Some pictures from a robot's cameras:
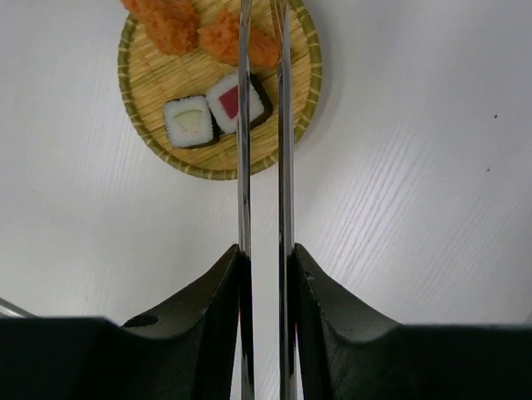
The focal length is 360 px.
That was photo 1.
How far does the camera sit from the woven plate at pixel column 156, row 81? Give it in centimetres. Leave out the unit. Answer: 31.9
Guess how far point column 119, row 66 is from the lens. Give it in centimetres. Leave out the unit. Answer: 31.3
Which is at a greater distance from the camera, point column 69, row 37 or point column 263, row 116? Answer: point column 69, row 37
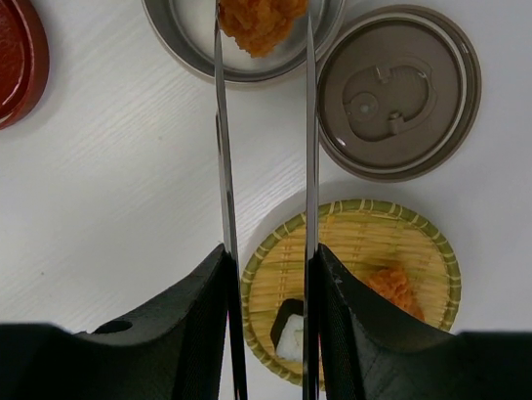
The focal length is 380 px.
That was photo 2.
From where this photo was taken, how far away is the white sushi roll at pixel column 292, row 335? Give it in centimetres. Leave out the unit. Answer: 29.3
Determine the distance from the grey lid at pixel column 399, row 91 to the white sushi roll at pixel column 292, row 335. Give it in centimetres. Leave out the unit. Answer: 19.5
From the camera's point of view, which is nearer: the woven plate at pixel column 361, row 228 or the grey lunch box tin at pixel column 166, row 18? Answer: grey lunch box tin
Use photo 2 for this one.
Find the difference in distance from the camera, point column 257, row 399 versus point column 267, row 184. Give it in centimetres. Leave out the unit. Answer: 7.3
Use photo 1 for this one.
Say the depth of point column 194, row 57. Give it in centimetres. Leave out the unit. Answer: 31.1
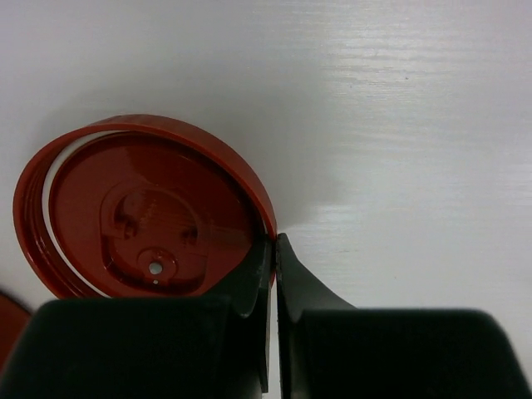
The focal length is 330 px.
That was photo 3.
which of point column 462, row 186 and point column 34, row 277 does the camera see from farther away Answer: point column 34, row 277
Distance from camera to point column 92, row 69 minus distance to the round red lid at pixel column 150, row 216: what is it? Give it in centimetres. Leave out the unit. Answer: -2.1
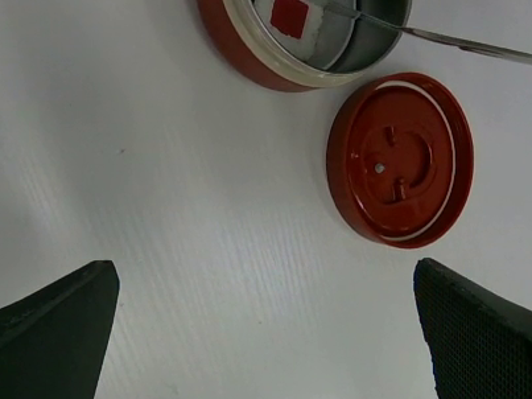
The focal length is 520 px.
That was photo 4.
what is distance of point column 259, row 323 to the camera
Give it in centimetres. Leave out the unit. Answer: 31.2
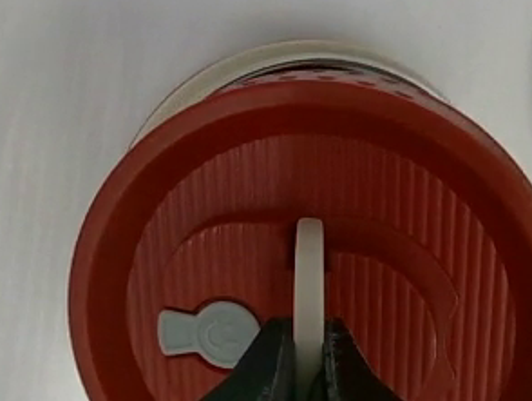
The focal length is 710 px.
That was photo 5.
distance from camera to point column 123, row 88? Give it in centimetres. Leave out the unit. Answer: 22.9
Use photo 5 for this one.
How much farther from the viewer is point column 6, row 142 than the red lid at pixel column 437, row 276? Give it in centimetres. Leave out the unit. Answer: 7.5
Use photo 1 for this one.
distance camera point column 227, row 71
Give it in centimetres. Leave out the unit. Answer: 30.8
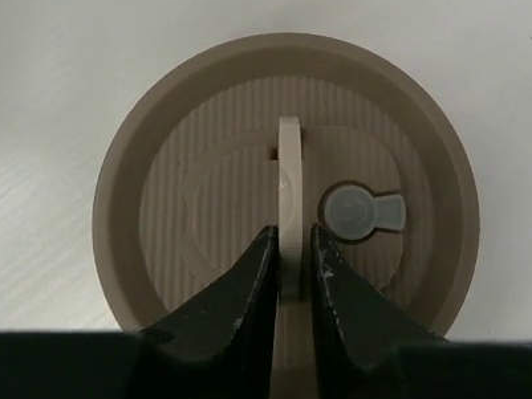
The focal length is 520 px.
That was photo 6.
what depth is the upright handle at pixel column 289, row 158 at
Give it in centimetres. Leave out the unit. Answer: 13.2
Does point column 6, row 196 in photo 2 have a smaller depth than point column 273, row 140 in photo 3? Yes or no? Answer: No
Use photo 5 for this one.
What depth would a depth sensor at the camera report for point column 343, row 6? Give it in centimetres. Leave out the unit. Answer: 23.4
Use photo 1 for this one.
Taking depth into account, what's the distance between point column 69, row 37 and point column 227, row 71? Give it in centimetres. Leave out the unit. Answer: 16.1
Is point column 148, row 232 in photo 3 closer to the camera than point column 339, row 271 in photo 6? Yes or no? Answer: No
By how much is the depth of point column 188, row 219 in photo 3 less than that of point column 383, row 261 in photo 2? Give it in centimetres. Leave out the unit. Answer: 15.5
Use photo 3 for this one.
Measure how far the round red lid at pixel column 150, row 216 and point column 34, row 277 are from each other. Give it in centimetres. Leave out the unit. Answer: 9.2
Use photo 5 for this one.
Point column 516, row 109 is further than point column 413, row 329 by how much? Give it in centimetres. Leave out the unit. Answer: 9.7
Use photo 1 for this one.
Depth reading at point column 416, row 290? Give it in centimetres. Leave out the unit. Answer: 32.6
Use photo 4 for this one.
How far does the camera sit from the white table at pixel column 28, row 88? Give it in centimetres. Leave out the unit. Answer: 24.5
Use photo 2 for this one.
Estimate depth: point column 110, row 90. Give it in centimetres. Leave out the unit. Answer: 26.4
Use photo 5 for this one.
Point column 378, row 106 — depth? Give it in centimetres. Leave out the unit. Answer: 14.2
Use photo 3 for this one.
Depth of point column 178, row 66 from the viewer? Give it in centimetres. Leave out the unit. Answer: 12.3
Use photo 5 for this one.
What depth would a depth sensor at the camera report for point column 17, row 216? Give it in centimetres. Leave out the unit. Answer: 23.2
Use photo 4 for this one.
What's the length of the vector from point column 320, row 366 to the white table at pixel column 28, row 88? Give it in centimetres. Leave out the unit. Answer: 23.9
